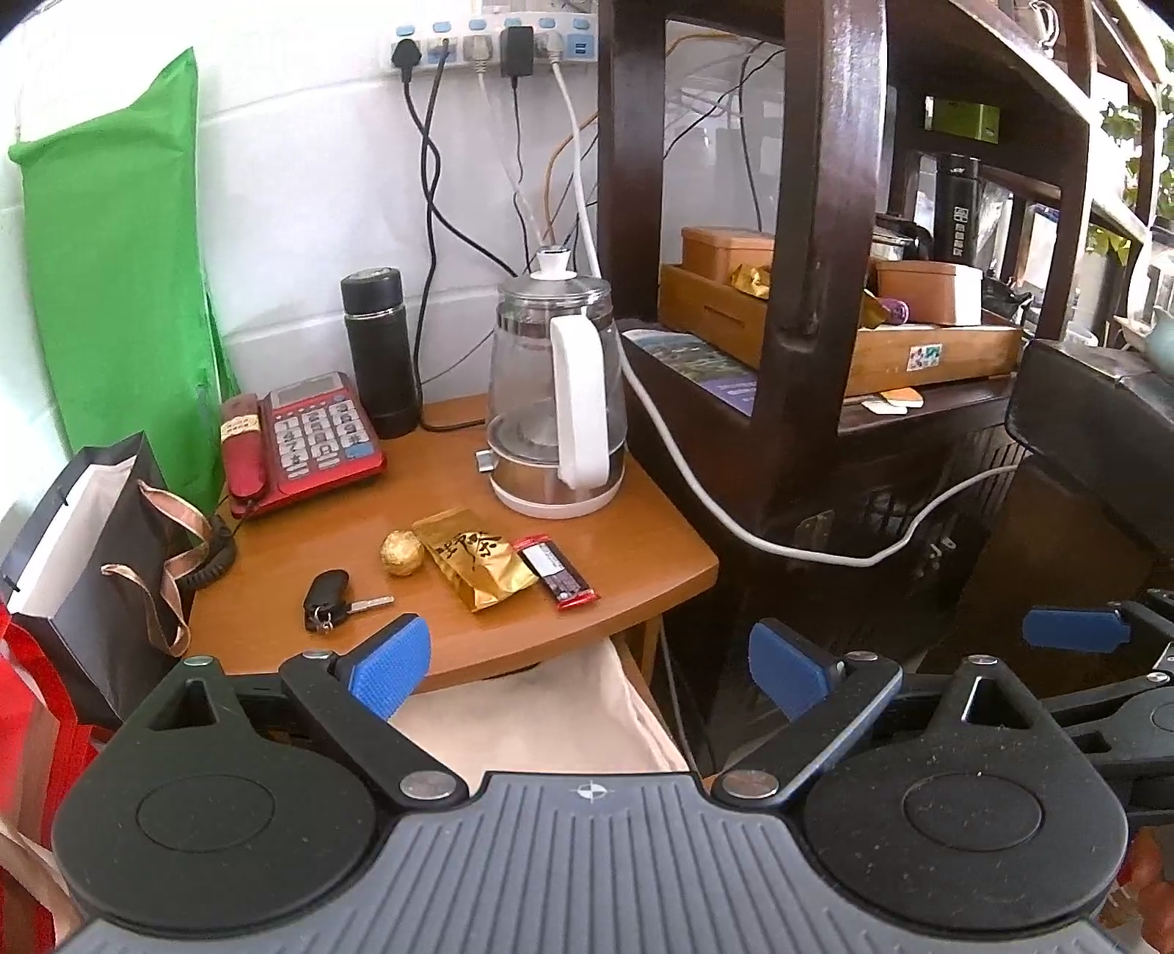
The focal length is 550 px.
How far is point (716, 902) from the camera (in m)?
0.041
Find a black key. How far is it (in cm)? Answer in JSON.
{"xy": [328, 600], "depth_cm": 38.7}
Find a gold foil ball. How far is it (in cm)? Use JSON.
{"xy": [401, 551], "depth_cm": 43.0}
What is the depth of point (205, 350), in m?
0.542
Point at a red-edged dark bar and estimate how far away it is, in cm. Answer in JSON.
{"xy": [555, 572], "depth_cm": 44.2}
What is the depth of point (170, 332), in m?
0.486
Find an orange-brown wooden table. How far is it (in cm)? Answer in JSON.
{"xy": [624, 558], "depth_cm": 47.2}
